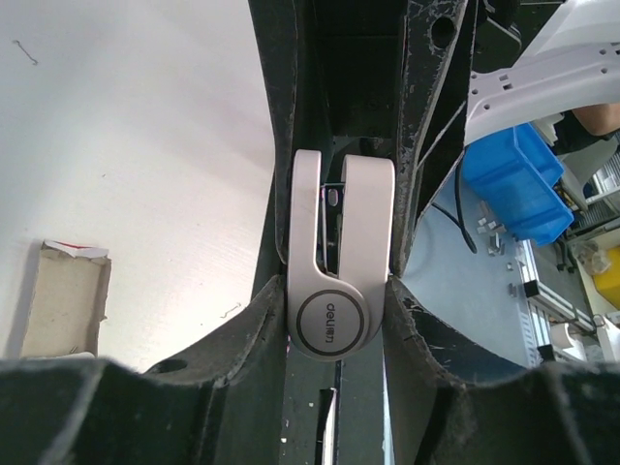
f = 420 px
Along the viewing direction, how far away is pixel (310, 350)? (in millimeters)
about 130mm
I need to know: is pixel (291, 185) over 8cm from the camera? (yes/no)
yes
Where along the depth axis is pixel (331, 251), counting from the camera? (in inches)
about 5.3in
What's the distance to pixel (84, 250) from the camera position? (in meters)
about 0.282m
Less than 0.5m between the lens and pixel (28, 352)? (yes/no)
yes
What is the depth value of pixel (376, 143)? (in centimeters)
about 20.4cm
